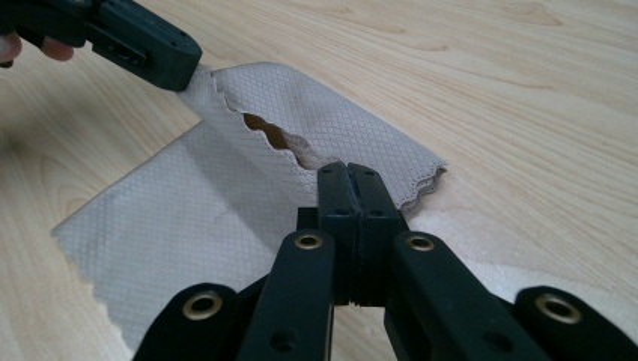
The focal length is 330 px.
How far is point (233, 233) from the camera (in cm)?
15.3
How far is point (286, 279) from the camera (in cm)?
6.1
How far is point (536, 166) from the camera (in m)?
0.157
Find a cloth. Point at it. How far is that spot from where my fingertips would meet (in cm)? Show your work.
Where the fingertips would meet: pixel (344, 199), depth ≈ 11.2 cm
Cloth: pixel (187, 226), depth ≈ 16.1 cm
Forward = object depth - fingertip depth = 16.1 - 11.2 = 4.9 cm
Right of the fingertips ≈ -7.3 cm
Down from the fingertips ≈ 1.6 cm
Distance = √(forward² + right² + down²) = √(4.9² + (-7.3)² + 1.6²) = 8.9 cm
